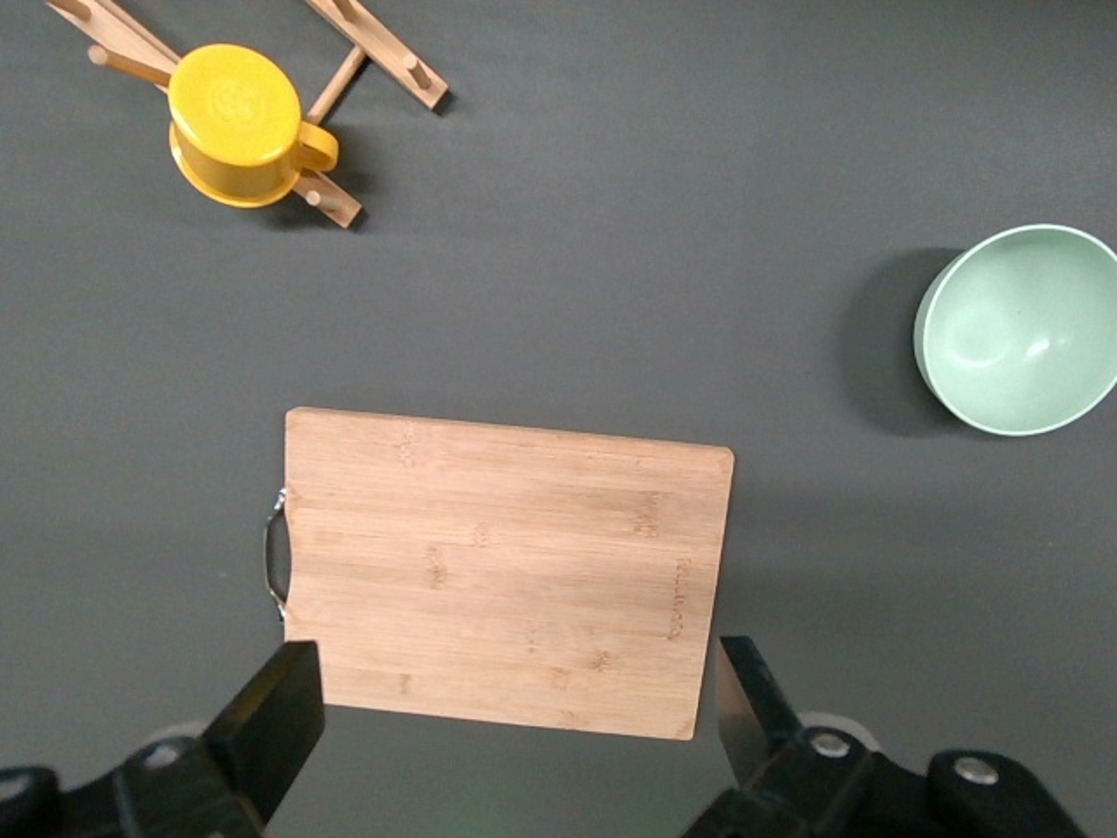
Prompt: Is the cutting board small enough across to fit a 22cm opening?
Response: no

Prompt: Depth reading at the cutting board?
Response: 51.5cm

